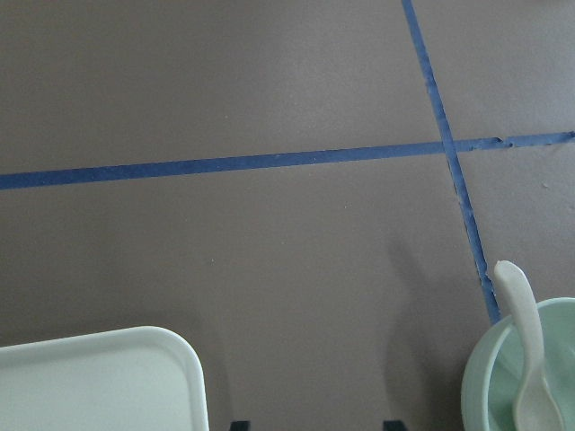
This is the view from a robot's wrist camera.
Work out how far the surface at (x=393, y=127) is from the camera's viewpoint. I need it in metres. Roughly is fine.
0.33 m

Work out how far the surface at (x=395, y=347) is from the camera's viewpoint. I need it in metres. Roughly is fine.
0.28 m

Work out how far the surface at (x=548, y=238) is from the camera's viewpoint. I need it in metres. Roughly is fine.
0.33 m

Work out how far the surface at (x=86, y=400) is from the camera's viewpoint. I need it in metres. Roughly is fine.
0.24 m

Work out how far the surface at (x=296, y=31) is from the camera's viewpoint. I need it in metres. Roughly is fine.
0.33 m

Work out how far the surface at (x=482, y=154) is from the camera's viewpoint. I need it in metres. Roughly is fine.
0.34 m

